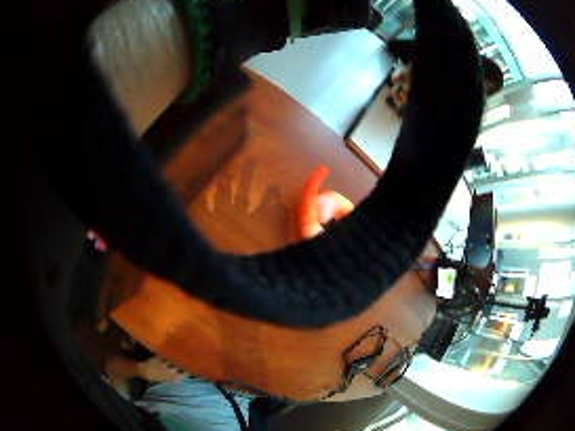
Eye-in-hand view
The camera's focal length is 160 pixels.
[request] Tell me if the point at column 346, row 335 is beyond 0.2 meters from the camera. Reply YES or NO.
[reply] YES.
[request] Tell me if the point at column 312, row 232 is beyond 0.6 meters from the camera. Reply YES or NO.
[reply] NO.
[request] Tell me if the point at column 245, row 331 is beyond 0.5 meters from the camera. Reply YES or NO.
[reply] NO.
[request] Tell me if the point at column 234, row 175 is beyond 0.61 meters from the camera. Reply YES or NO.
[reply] NO.
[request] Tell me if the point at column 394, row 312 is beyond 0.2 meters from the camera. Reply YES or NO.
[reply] YES.
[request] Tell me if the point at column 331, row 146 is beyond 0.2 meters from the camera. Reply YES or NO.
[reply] YES.
